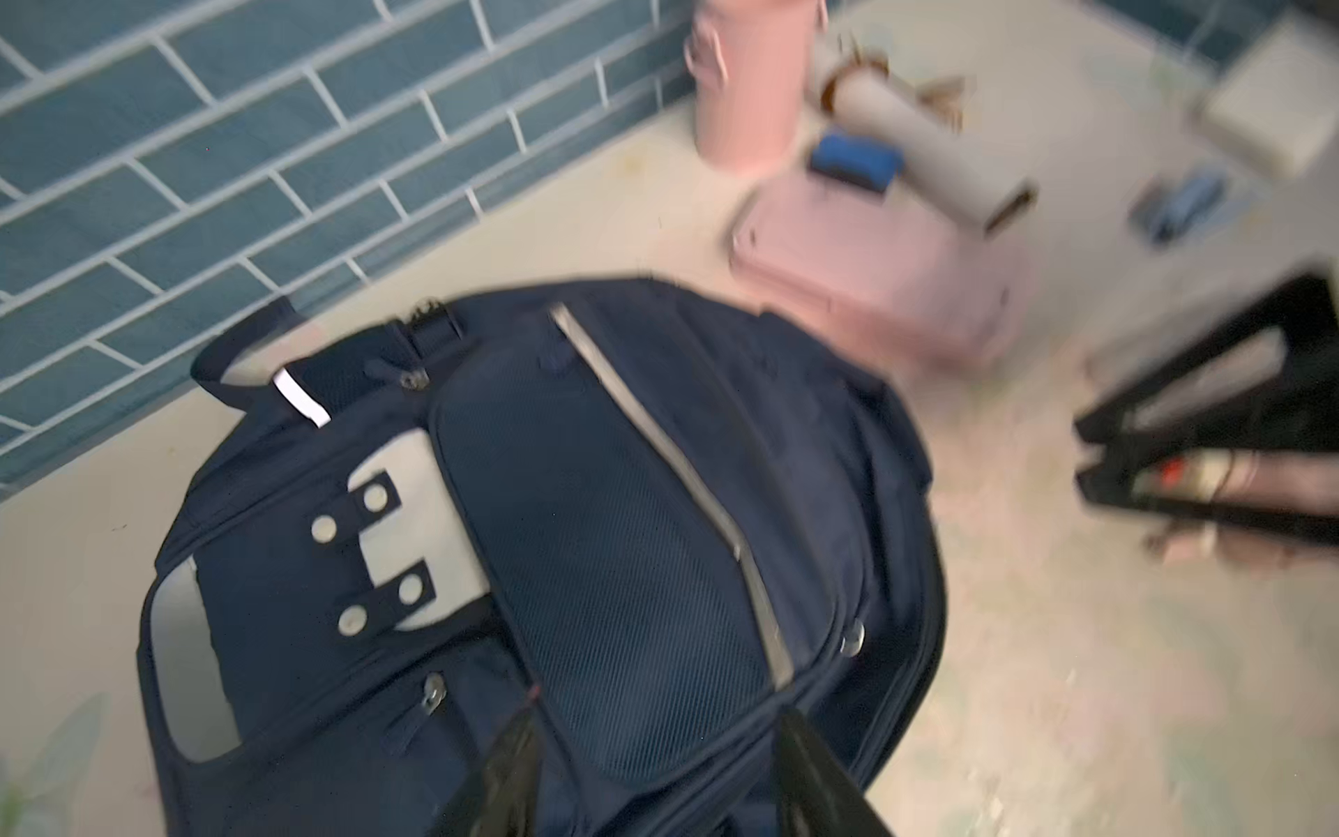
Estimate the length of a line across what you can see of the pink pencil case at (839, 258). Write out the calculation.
Actual span ~ 20.8 cm
Opposite edges: (741, 219), (1016, 328)
Apparent span = sqrt((1016 - 741)**2 + (328 - 219)**2) = 296 px
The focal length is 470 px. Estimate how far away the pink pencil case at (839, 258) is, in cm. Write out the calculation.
Distance = focal length * actual span / apparent span = 470 * 20.8 / 296 = 33.0 cm
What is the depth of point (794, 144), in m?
0.432
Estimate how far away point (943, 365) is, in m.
0.338
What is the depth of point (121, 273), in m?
0.345
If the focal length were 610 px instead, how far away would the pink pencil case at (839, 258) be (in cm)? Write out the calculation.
Distance = focal length * actual span / apparent span = 610 * 20.8 / 296 = 42.9 cm
